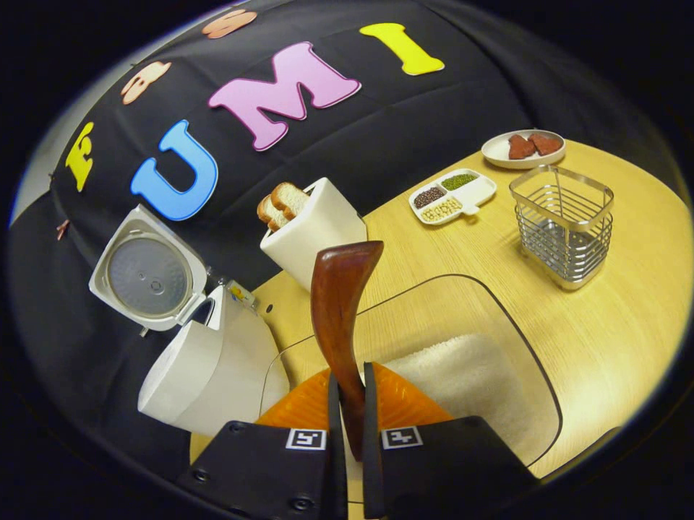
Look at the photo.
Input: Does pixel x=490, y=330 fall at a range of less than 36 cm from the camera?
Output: Yep
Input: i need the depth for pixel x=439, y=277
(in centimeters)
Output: Around 29.0 cm
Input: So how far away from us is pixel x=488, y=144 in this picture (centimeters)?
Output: Around 42.4 cm
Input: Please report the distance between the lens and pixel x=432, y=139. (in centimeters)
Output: Around 57.5 cm
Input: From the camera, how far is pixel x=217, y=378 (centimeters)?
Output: Around 19.2 cm
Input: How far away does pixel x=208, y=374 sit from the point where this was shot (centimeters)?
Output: Around 18.6 cm
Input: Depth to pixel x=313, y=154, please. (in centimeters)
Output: Around 58.6 cm
